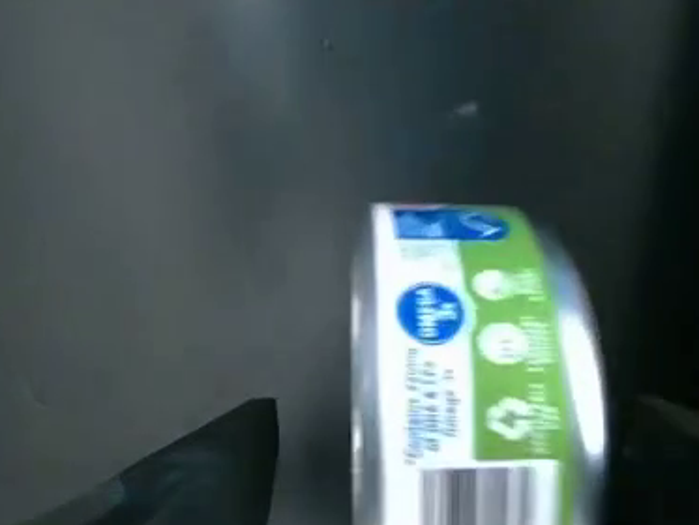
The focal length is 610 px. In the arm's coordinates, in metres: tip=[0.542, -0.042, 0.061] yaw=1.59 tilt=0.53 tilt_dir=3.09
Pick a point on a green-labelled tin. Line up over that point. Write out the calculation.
Green-labelled tin: pixel (478, 420)
Going straight down, the gripper lands at: (463, 423)
Error right in the picture ≈ -0.001 m
Error up in the picture ≈ 0.000 m
Picture right, in the arm's axes = (cos(yaw), sin(yaw)) = (cos(1.59), sin(1.59)) = (-0.019, 1.000)
Picture up, in the arm's axes = (-sin(yaw), cos(yaw)) = (-1.000, -0.019)
Move = error right · picture right + error up · picture up = -0.001 · (-0.019, 1.000) + 0.000 · (-1.000, -0.019) = (0.000, -0.001) m
Goal = tip + move = (0.542, -0.042) + (0.000, -0.001) = (0.542, -0.043) m
Length of the move = √(0.000² + (-0.001)²) = 0.001 m
Already lined up (within 0.02 m)? 0.001 < 0.02, so yes
